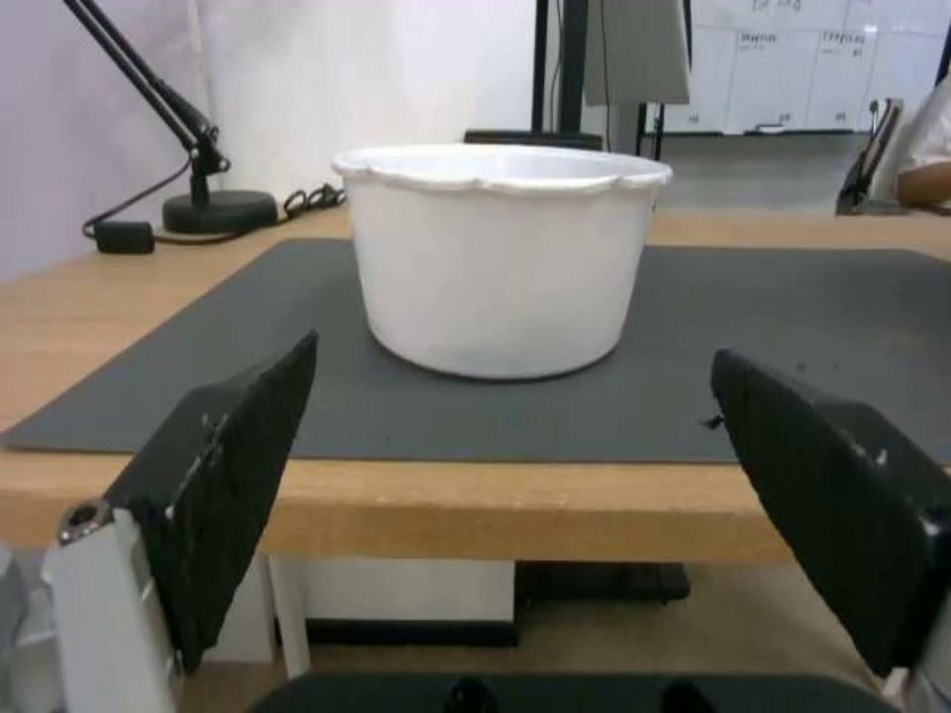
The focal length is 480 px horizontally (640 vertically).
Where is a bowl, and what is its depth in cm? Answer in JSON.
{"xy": [504, 258], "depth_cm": 27.2}
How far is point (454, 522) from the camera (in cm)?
22.1
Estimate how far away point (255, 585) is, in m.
1.062
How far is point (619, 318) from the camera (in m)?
0.329
